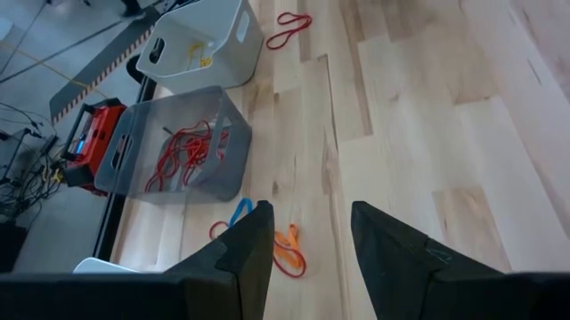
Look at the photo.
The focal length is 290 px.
which is nearer, the point at (90,72) or the point at (295,243)
Format: JSON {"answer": "point at (295,243)"}
Estimate the true distance between the point at (295,243) and the point at (309,84). Answer in m. Format: JSON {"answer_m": 0.22}
How much distance lies between the point at (100,83) and the point at (191,104), point to point, in m? Format: JSON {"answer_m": 2.97}
Give the depth of the point at (191,104) relative to the camera. Answer in m. Format: JSON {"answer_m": 0.41}
Which is nearer to the camera, would you say: the point at (60,117) or the point at (309,84)? Format: JSON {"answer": "point at (309,84)"}
